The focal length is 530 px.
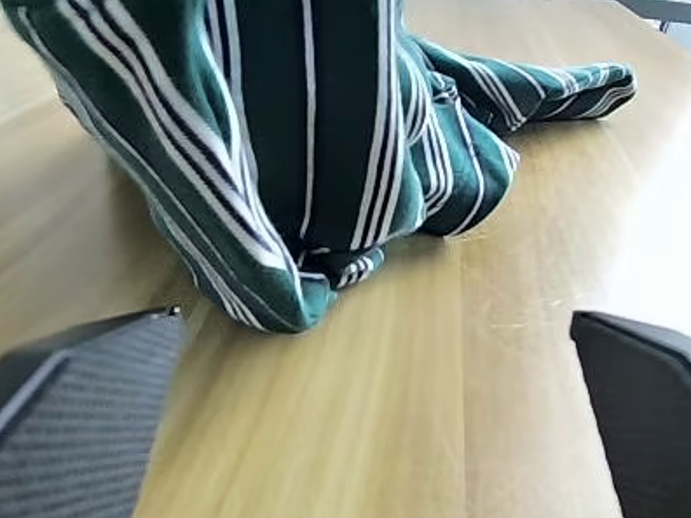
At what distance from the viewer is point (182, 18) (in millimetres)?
86

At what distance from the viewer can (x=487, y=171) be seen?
19.5 centimetres

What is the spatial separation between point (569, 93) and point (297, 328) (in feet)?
0.788

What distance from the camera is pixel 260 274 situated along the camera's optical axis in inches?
5.12

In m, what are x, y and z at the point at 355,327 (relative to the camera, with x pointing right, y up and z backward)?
(0.003, -0.021, -0.159)

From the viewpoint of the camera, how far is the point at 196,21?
88 millimetres

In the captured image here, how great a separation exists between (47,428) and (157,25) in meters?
0.061

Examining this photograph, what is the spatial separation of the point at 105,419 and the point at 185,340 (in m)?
0.075

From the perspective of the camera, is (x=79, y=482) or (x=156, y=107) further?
(x=156, y=107)

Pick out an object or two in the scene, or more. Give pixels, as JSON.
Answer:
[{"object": "cloth", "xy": [273, 72]}]

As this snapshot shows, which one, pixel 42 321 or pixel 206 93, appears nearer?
pixel 206 93

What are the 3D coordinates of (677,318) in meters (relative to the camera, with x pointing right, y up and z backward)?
(0.111, -0.020, -0.171)

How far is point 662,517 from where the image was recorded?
0.066m

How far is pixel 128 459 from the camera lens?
81mm

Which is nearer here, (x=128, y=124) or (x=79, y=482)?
(x=79, y=482)

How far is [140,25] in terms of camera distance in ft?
0.280

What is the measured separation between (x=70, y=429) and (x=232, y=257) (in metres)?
0.063

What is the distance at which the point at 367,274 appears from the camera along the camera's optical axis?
0.177 metres
